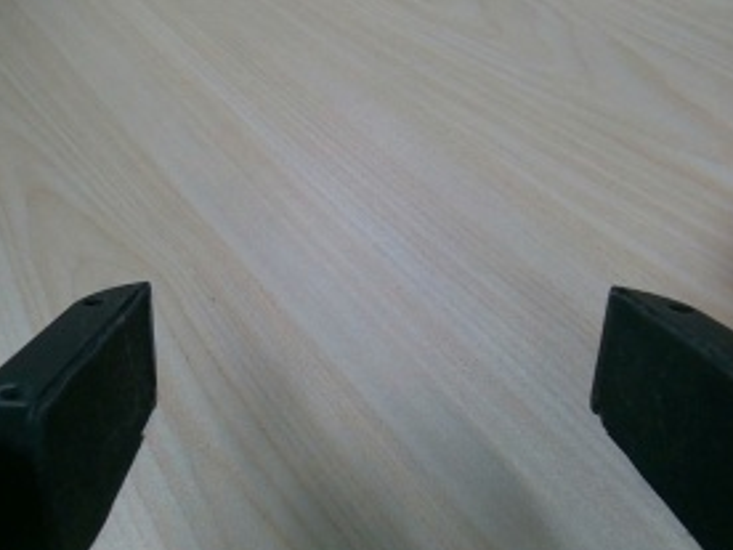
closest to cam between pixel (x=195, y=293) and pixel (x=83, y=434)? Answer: pixel (x=83, y=434)
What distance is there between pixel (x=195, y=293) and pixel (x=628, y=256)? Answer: roughly 0.117 m
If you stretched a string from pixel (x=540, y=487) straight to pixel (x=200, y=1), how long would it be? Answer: roughly 0.215 m
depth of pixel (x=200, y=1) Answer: roughly 0.229 m
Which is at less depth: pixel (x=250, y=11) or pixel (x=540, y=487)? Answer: pixel (x=540, y=487)
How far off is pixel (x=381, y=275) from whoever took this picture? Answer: roughly 0.157 m
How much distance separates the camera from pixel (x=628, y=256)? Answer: roughly 0.159 m
